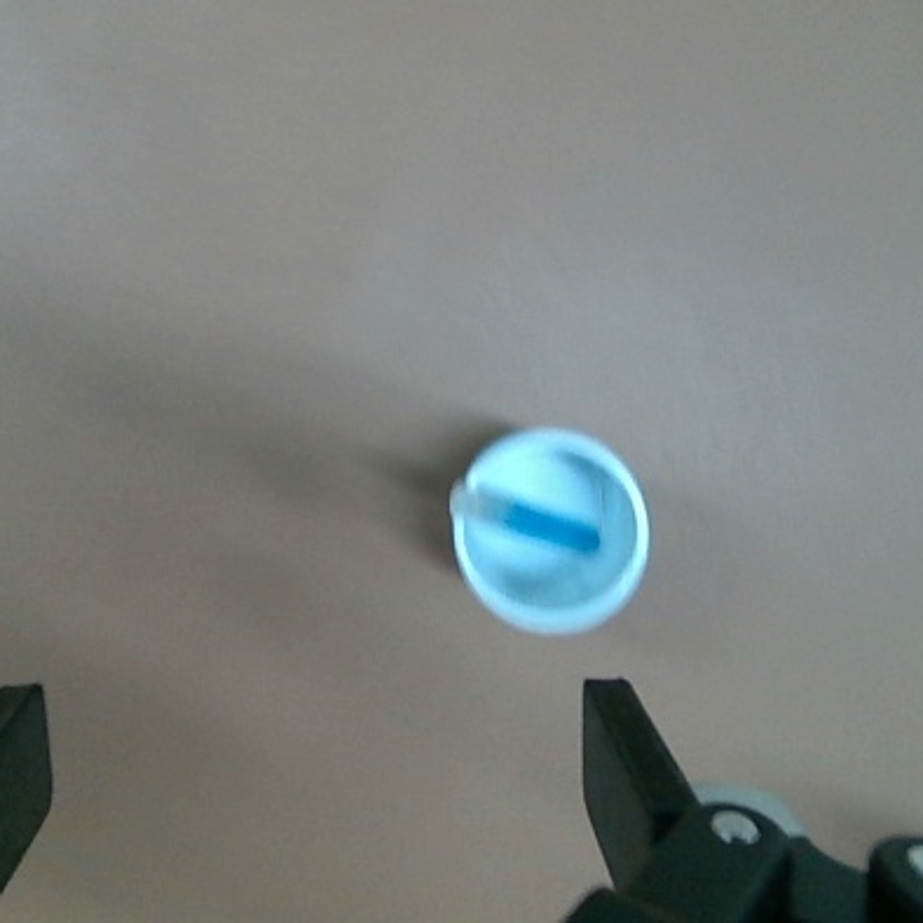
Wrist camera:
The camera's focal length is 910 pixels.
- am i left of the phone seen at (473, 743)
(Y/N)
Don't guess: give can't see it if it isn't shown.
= can't see it
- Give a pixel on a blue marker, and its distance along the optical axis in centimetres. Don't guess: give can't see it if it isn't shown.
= (537, 523), 49.6 centimeters
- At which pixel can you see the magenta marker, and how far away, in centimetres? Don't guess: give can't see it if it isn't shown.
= can't see it
